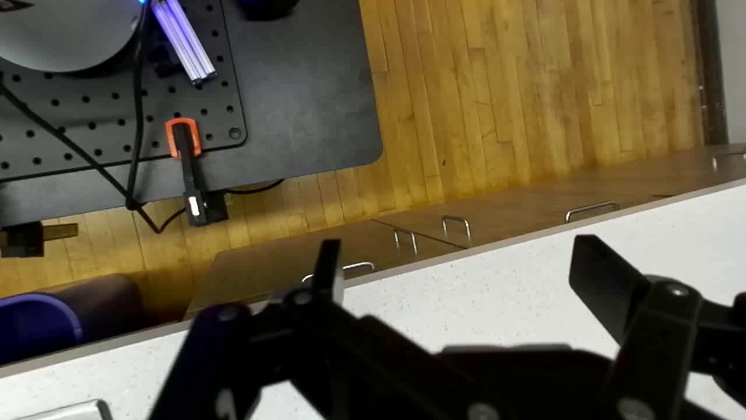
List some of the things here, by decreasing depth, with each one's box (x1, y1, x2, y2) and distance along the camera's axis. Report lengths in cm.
1. blue trash bin: [0, 275, 145, 365]; 89.9 cm
2. wooden cabinet: [376, 146, 746, 247]; 89.4 cm
3. wooden cabinet: [187, 220, 462, 317]; 80.4 cm
4. black perforated metal plate: [0, 0, 247, 181]; 41.2 cm
5. orange and black clamp: [166, 118, 228, 226]; 41.1 cm

